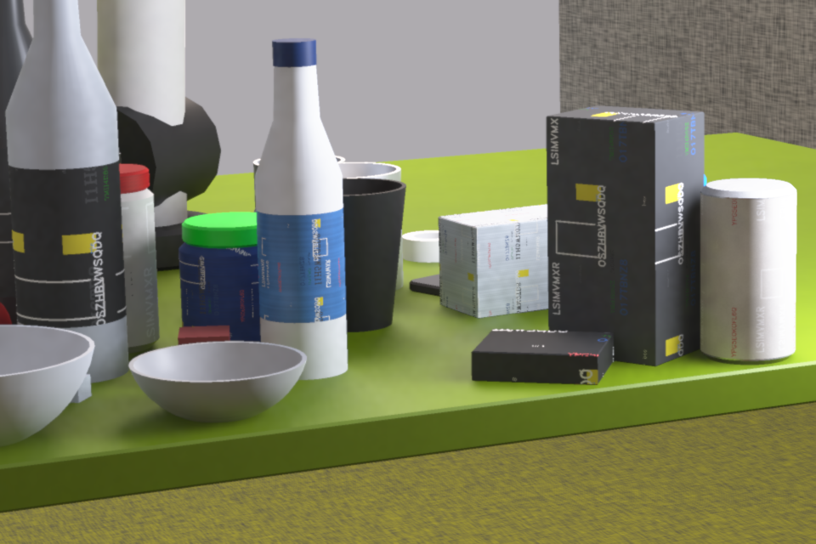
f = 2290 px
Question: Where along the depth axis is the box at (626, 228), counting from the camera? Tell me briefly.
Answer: The box at (626, 228) sits about 1.58 meters away.

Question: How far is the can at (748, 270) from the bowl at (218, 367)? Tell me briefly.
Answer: Roughly 0.37 meters in a straight line.

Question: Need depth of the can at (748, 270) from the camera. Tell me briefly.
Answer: The depth is 1.57 meters.

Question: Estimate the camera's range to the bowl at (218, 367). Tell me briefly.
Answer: Around 1.54 meters.

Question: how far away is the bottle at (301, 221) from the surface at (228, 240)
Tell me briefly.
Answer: Roughly 0.08 meters.

